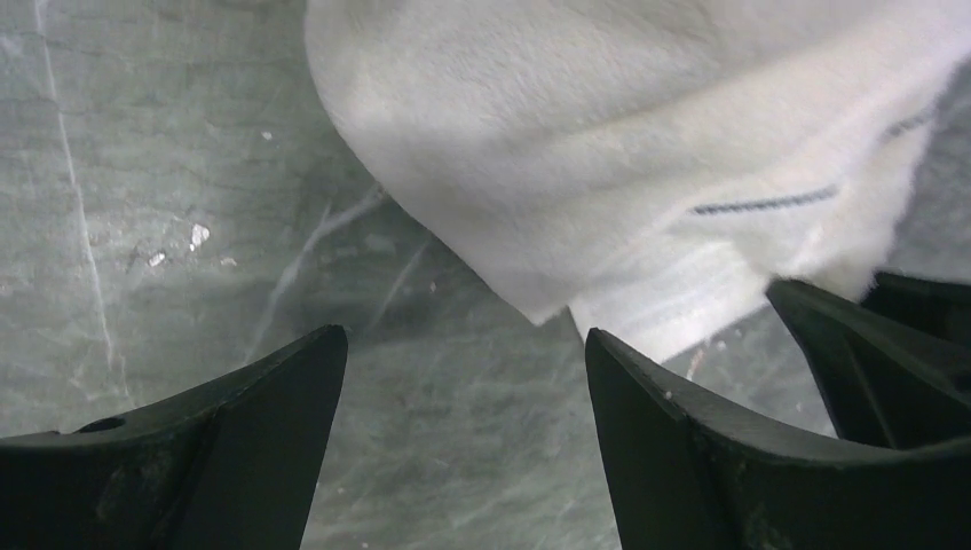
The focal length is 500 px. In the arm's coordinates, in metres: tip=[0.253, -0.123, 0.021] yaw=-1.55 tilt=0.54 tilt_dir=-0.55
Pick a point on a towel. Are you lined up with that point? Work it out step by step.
Towel: pixel (652, 154)
Spot straight below the gripper: (449, 308)
Offset right in the image ≈ 0.058 m
Offset up in the image ≈ 0.052 m
Image right, in the arm's axes = (cos(yaw), sin(yaw)) = (cos(-1.55), sin(-1.55)) = (0.021, -1.000)
Image up, in the arm's axes = (-sin(yaw), cos(yaw)) = (1.000, 0.021)
Move = offset right · image right + offset up · image up = 0.058 · (0.021, -1.000) + 0.052 · (1.000, 0.021) = (0.053, -0.057) m
Goal = tip + move = (0.253, -0.123) + (0.053, -0.057) = (0.306, -0.180) m
Length of the move = √(0.053² + (-0.057)²) = 0.078 m
Lined up (within 0.02 m)? 0.078 ≥ 0.02, so no
